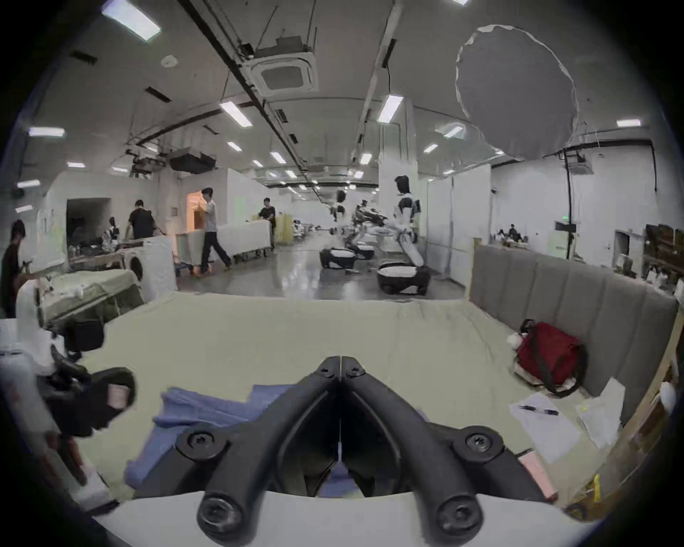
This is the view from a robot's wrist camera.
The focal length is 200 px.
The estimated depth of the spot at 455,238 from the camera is 2.97 m.
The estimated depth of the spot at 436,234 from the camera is 3.61 m.
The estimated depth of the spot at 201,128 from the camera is 5.39 m.
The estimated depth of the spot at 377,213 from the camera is 2.39 m.
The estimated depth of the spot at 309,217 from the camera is 7.79 m.
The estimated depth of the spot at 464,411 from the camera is 0.35 m.
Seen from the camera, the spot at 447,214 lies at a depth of 3.18 m.
